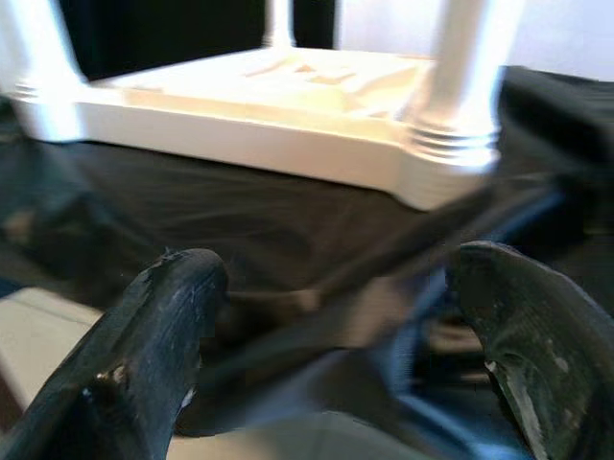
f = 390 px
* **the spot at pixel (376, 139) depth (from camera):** 0.251 meters
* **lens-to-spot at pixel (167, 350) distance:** 0.068 meters
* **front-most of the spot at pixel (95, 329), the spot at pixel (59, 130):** the spot at pixel (95, 329)
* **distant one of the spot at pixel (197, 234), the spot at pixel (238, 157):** the spot at pixel (238, 157)
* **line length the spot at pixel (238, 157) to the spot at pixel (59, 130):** 0.168 meters
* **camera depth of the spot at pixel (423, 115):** 0.218 meters
